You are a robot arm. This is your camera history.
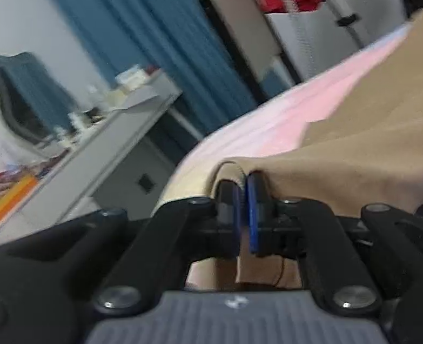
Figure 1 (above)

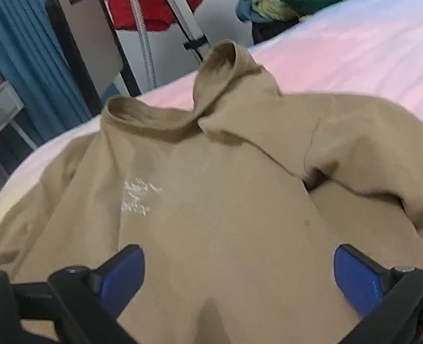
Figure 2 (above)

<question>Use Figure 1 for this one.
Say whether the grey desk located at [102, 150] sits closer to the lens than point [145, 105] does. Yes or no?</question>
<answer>yes</answer>
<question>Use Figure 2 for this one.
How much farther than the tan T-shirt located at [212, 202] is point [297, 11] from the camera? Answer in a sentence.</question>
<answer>Point [297, 11] is 2.8 feet farther back.</answer>
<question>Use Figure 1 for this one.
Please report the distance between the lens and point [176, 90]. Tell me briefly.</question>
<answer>Roughly 7.0 feet.</answer>
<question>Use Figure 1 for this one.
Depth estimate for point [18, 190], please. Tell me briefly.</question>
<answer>About 4.6 feet.</answer>
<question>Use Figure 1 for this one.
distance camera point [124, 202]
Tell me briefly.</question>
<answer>Looks like 7.0 feet.</answer>
